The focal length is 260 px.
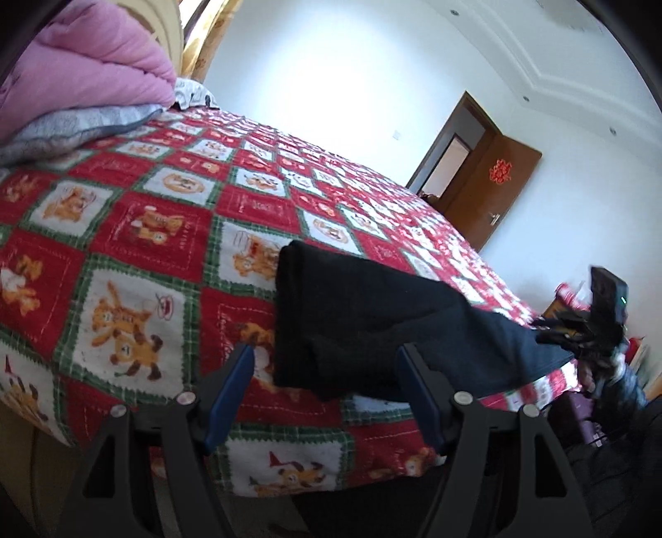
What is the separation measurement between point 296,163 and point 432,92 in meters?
2.57

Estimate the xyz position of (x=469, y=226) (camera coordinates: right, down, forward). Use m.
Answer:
(1.811, -0.692, 2.723)

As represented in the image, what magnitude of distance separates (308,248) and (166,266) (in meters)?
0.11

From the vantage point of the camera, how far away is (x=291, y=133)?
6.817 ft

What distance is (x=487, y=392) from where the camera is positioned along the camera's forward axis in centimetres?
23.7

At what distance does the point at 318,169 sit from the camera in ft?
2.17

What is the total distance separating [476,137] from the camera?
3593 mm

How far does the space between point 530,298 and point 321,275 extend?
276.9 centimetres

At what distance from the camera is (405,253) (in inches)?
16.20

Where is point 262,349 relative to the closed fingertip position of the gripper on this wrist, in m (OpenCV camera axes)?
(-0.039, 0.008, 0.024)

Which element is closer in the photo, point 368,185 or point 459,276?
point 459,276

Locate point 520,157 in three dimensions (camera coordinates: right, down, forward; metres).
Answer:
(2.380, -1.507, 2.079)

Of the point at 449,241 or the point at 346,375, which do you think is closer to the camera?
the point at 346,375

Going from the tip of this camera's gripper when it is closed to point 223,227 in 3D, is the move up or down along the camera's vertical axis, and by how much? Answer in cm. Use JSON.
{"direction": "up", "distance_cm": 8.3}

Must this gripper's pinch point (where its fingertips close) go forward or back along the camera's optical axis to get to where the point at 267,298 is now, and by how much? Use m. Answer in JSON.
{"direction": "forward", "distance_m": 0.052}

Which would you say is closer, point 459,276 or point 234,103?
point 459,276

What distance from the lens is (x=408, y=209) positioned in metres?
0.94

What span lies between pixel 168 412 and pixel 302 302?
11.8 cm

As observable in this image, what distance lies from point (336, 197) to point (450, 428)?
49.2cm

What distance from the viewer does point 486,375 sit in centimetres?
24.3

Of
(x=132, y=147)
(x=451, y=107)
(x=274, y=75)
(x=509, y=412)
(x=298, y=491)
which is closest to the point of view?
(x=509, y=412)

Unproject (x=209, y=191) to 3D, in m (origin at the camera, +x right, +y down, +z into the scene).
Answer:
(-0.124, -0.098, 0.243)

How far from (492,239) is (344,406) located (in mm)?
3131

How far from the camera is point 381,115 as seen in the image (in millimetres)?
2116

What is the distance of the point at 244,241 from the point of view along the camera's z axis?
211mm

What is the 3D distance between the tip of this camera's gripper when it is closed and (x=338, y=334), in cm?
3.7

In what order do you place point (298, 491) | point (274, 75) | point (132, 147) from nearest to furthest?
point (298, 491), point (132, 147), point (274, 75)
